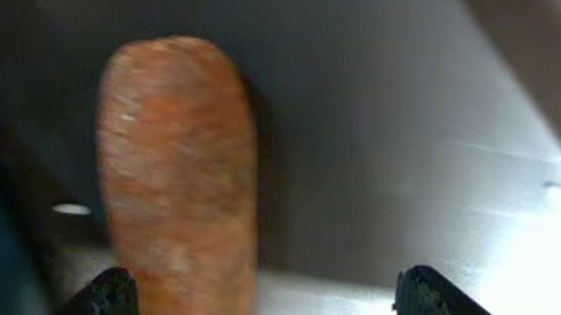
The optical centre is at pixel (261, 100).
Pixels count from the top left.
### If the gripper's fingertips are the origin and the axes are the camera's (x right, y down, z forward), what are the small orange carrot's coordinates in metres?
(-0.013, -0.020, -0.003)

